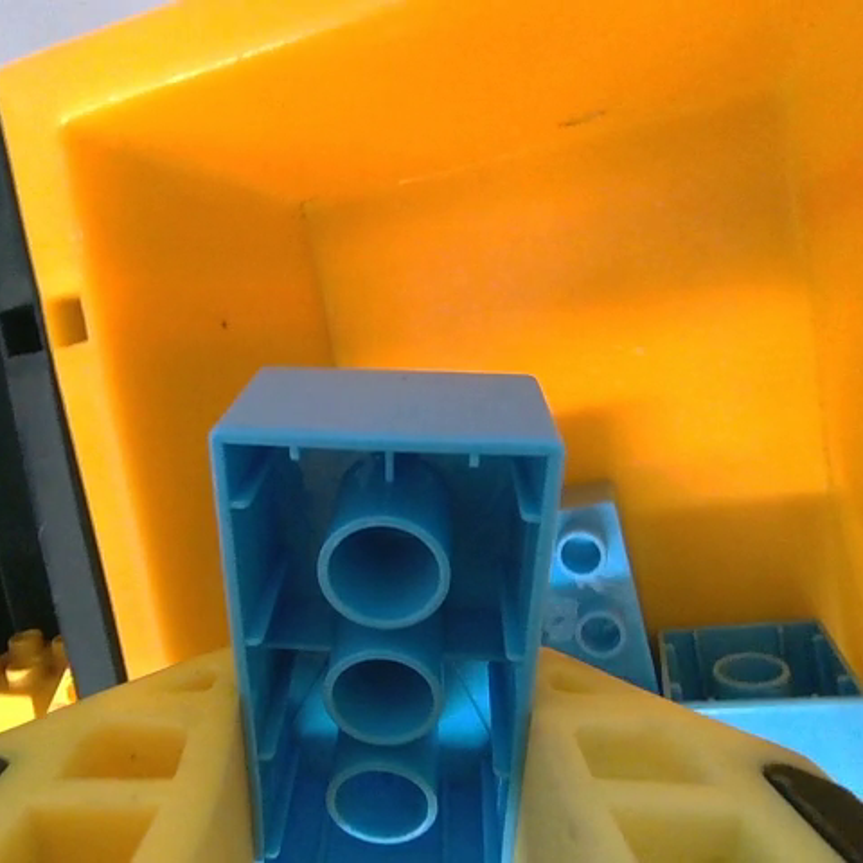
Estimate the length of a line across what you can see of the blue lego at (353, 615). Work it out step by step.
Actual size ≈ 3.0 cm
Edges: (231, 615), (538, 615)
Size in the image = 538 − 231 = 307 px
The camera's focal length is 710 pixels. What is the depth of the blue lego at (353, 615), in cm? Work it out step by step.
Depth = focal length × actual size / size in the image = 710 × 3.0 / 307 = 6.9 cm
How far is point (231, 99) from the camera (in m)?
0.095
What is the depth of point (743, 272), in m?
0.136
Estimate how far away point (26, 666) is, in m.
0.183
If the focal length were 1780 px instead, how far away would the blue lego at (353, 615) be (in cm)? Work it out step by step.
Depth = focal length × actual size / size in the image = 1780 × 3.0 / 307 = 17.4 cm
